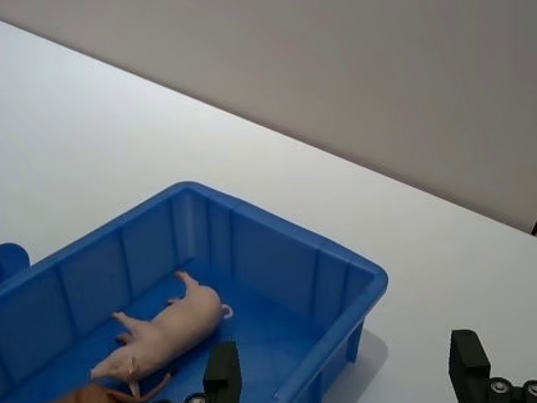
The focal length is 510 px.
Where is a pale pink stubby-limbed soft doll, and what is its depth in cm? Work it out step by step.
Position in the image: (156, 342)
Edges: (100, 377), (205, 286)
Size in the image = √((205 − 100)² + (377 − 286)²) = 139 px
True size ≈ 8.6 cm
Depth = focal length × true size ÷ size in the image = 510 × 8.6 ÷ 139 = 31.6 cm
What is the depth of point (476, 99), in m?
0.481
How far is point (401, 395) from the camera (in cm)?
33.8
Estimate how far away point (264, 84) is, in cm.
61.1
